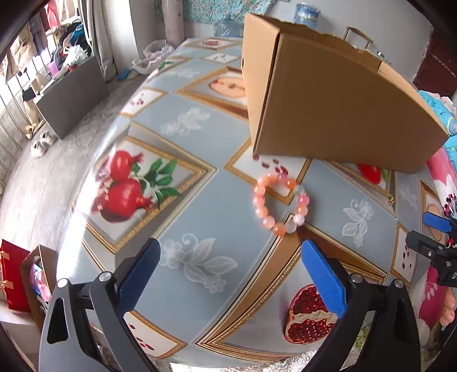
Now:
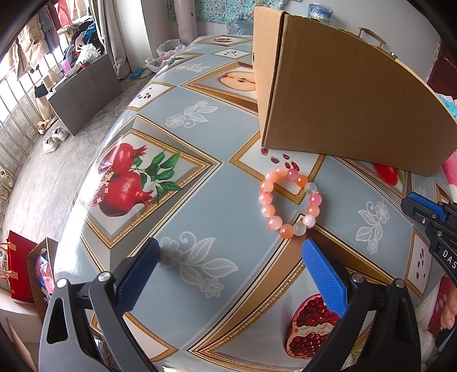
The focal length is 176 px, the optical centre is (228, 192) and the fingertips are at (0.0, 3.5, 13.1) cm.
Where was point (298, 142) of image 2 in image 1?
[288, 148]
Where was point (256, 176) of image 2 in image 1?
[249, 180]
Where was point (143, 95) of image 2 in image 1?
[136, 101]
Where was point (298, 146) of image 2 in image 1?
[287, 152]
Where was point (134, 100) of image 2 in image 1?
[126, 106]
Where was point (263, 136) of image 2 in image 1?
[254, 143]
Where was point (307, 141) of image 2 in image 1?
[296, 148]
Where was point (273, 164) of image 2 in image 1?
[264, 169]
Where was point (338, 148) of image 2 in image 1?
[324, 152]
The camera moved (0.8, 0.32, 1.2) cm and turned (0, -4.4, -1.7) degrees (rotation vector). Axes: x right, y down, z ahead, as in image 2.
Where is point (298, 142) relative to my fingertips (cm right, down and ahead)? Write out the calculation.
Match in image 1: (288, 148)
Lens distortion: small
Corrected for the turn = (288, 148) rotated by (0, 4.4, 1.7) degrees = (305, 149)
Shift in x = 305 − 298 = 7 px, too small to triangulate
Depth ≈ 13.8 cm
Right of the camera ≈ 6.0 cm
Down from the camera ≈ -4.3 cm
From the fingertips = (right, down, depth) − fingertips = (6.0, -4.3, 13.8) − (0.0, 3.5, 13.1) = (6.0, -7.8, 0.7) cm
Between the fingers? no
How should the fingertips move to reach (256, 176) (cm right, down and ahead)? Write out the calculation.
Match in image 1: (249, 180)
Lens distortion: small
Corrected for the turn = (249, 180) rotated by (0, 4.4, 1.7) degrees = (263, 181)
Shift in x = 263 − 256 = 7 px, too small to triangulate
Depth ≈ 13.9 cm
Right of the camera = (x − centre x) × depth / focal length = (256 − 228) × 13.9 / 176 = 2.2 cm
Down from the camera = (y − centre y) × depth / focal length = (176 − 192) × 13.9 / 176 = -1.3 cm
From the fingertips = (right, down, depth) − fingertips = (2.2, -1.3, 13.9) − (0.0, 3.5, 13.1) = (2.2, -4.8, 0.8) cm
Between the fingers? no
